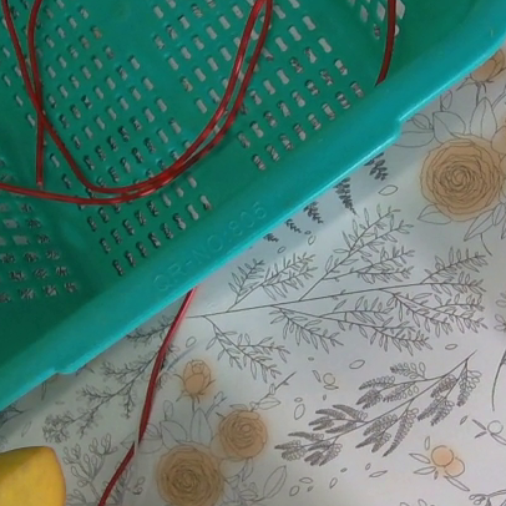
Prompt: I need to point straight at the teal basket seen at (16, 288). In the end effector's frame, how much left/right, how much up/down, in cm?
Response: Move the gripper 13.6 cm to the left and 2.9 cm down.

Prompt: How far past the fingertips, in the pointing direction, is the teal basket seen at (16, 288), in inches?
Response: 5.6 in from the fingertips.

